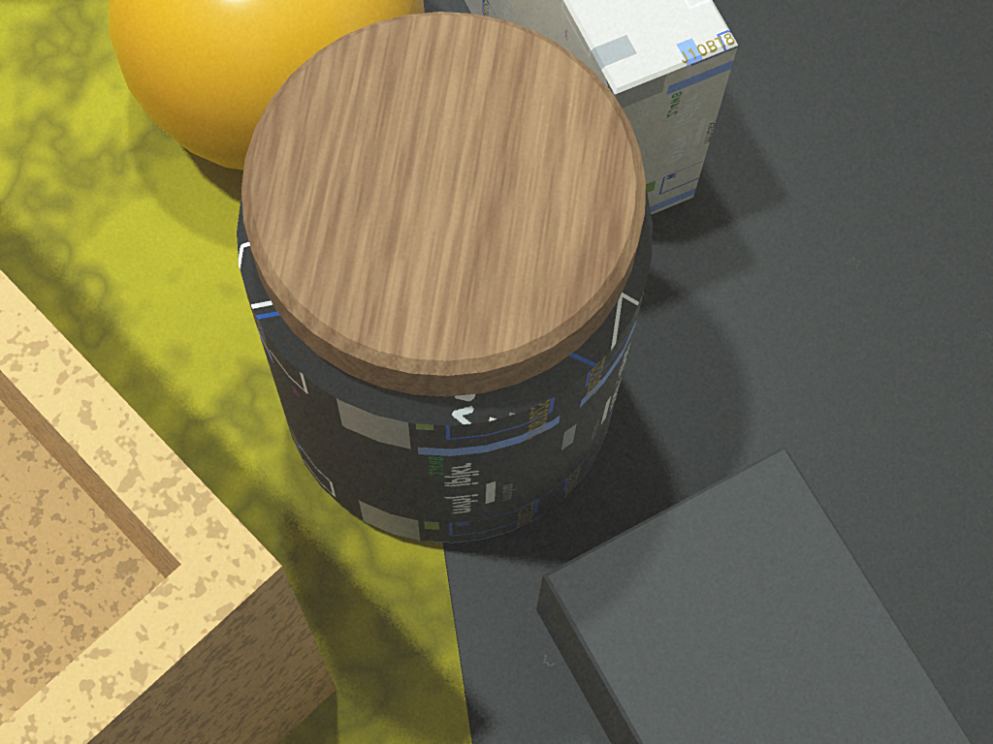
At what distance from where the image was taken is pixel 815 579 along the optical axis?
35.1 centimetres

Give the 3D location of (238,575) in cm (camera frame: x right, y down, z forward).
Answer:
(-4.1, 3.3, 26.3)

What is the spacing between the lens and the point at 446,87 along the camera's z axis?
0.303 m

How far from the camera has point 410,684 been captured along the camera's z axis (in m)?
0.377

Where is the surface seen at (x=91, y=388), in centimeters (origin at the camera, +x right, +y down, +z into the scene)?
(-6.7, 0.3, 27.4)

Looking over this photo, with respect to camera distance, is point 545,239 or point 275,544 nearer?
point 545,239

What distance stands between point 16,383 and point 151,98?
0.125m

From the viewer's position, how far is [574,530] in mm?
391

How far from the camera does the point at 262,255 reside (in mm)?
291

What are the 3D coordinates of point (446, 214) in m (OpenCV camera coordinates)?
(-0.009, -0.028, 0.294)

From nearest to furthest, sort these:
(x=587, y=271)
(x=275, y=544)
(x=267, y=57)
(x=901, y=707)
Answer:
(x=587, y=271), (x=901, y=707), (x=267, y=57), (x=275, y=544)

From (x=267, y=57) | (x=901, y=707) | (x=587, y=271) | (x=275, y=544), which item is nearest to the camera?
(x=587, y=271)

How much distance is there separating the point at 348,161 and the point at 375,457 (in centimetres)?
6.3

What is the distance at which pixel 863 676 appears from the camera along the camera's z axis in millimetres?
344

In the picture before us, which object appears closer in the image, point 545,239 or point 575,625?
point 545,239

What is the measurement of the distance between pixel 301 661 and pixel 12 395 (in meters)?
0.076

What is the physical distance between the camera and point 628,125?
0.303m

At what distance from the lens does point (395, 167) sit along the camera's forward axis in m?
0.297

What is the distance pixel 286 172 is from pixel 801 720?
154 millimetres

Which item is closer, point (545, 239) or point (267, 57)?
point (545, 239)

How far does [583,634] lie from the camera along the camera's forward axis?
34.6 cm

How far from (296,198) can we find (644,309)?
5.44 inches

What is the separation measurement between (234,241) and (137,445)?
15.1 centimetres
